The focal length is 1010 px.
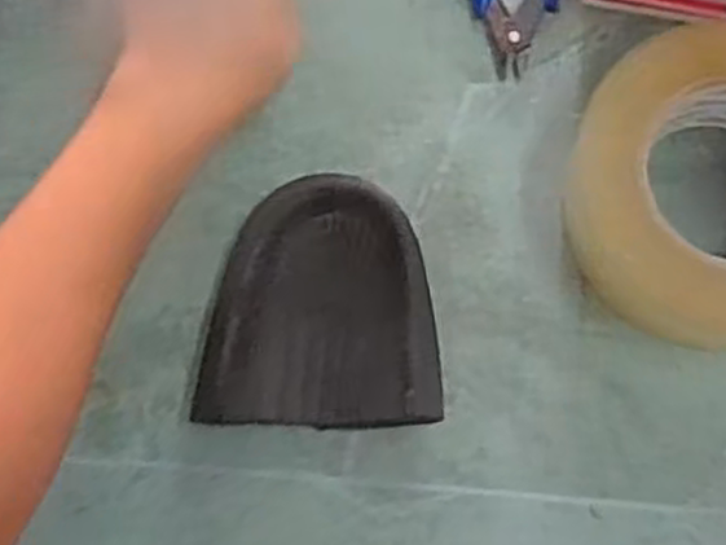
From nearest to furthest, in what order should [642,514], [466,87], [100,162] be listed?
[100,162] < [642,514] < [466,87]

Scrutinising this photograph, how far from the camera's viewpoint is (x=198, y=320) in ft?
1.496

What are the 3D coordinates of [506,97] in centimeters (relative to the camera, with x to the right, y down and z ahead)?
(6.6, -8.1, 46.3)

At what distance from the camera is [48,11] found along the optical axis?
19.37 inches

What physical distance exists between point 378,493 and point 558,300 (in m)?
0.114

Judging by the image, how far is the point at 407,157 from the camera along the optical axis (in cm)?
46.0

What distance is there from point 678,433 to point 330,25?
24.4 cm

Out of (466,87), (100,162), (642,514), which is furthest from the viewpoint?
(466,87)

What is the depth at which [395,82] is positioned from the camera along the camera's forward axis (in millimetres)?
469

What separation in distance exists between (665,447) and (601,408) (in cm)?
3.2

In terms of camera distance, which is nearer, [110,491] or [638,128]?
[638,128]

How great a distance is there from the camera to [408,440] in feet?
1.434

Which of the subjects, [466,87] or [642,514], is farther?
[466,87]

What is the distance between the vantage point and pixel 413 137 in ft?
1.516

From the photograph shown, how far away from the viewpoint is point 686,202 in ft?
1.471

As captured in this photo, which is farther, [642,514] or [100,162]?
[642,514]

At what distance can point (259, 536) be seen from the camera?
435 millimetres

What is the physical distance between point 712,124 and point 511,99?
0.092 m

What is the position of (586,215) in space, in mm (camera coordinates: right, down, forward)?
(92, -24, 410)

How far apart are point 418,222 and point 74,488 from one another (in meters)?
0.188

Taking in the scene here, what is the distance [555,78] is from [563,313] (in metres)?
0.111

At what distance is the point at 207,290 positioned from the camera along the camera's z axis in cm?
46.1

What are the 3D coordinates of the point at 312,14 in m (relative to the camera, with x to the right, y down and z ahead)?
(-0.023, -0.120, 0.477)
